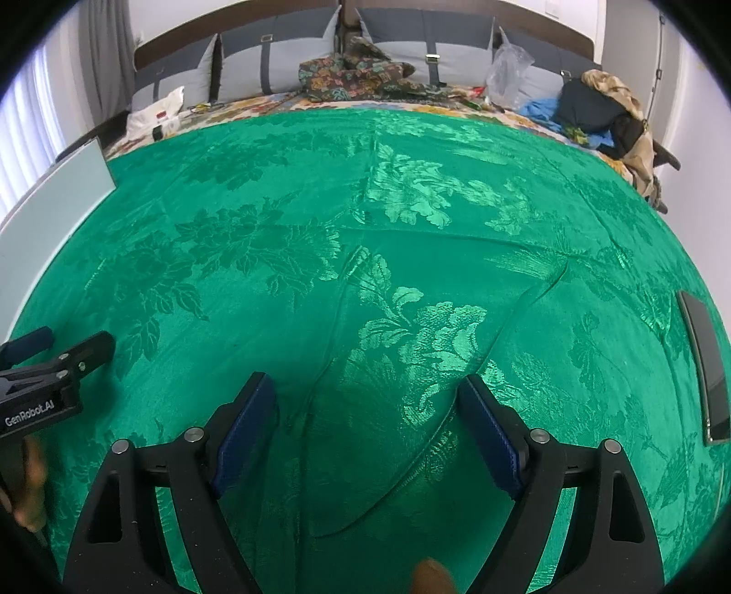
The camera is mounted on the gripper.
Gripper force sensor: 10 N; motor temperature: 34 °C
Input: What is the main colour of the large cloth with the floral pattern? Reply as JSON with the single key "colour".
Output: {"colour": "green"}
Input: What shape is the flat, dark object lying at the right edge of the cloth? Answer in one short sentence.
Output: It is a long, thin rectangle.
Input: how far away is the green floral damask bedspread located at 411,206 from the camera in this shot
Roughly is fine.
Output: 20 cm
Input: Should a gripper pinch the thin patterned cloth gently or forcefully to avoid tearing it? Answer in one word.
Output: Gently
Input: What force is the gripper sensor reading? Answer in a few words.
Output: 10 N
